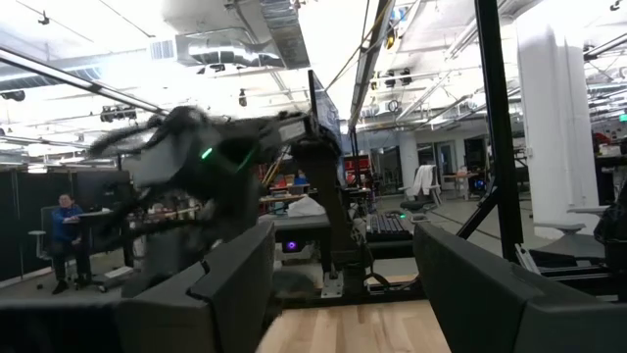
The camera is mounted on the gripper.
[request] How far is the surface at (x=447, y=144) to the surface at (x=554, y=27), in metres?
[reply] about 2.151 m
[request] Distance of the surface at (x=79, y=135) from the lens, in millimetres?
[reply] about 4717 mm
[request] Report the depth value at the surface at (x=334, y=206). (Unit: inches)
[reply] about 25.6 in
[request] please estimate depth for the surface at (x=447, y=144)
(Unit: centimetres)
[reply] about 492.0 cm
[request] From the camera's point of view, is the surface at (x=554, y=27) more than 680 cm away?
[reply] no
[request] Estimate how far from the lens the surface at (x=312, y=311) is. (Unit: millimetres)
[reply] about 677 mm
